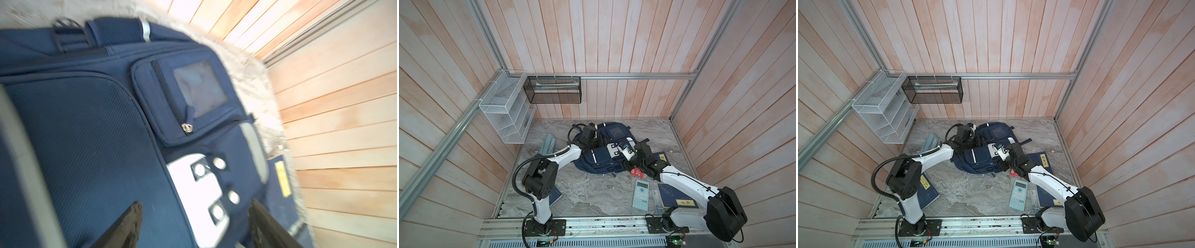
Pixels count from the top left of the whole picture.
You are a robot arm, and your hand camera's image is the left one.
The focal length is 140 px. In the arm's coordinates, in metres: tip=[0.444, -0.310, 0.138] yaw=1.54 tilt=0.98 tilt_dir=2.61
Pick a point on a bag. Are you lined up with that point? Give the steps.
Bag: pixel (86, 128)
Going straight down, the gripper lands at: (153, 198)
Offset right in the image ≈ -0.071 m
Offset up in the image ≈ 0.059 m
Image right, in the arm's axes = (cos(yaw), sin(yaw)) = (cos(1.54), sin(1.54)) = (0.031, 1.000)
Image up, in the arm's axes = (-sin(yaw), cos(yaw)) = (-1.000, 0.031)
Move = offset right × image right + offset up × image up = -0.071 × (0.031, 1.000) + 0.059 × (-1.000, 0.031) = (-0.061, -0.069) m
Goal = tip + move = (0.444, -0.310) + (-0.061, -0.069) = (0.383, -0.379) m
Length of the move = √((-0.061)² + (-0.069)²) = 0.092 m
Lined up (within 0.02 m)? 0.092 ≥ 0.02, so no
